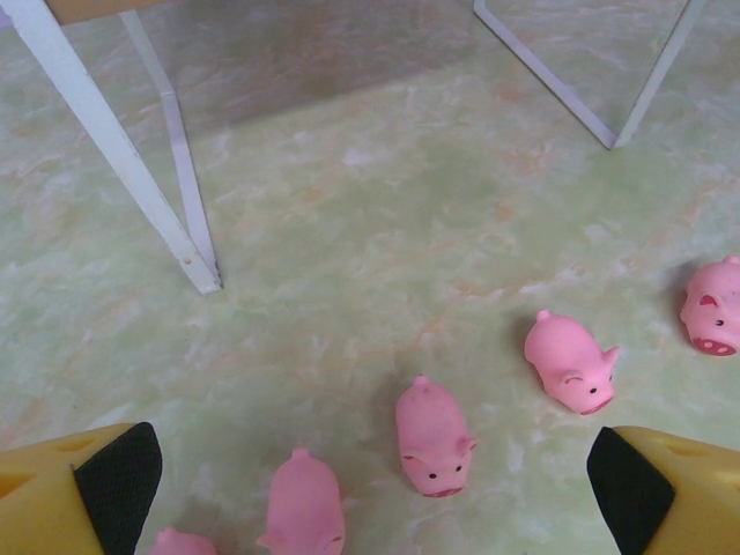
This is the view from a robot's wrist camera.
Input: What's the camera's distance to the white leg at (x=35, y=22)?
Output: 134 millimetres.
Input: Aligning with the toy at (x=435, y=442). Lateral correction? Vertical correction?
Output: Right: 25 millimetres, then down: 79 millimetres.
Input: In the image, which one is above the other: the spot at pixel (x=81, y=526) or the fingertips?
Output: The fingertips.
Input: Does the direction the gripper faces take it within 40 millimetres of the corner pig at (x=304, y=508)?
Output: No.
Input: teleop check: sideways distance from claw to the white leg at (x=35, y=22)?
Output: Left: 102 millimetres.
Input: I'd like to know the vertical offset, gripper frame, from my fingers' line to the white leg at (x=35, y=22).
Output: Up: 73 millimetres.
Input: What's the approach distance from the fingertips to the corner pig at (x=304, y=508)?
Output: 41 millimetres.
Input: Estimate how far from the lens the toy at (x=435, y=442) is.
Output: 188 millimetres.
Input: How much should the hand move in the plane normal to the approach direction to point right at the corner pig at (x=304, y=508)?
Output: Left: 28 millimetres, then down: 93 millimetres.
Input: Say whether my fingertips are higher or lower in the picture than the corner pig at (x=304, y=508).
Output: Higher.
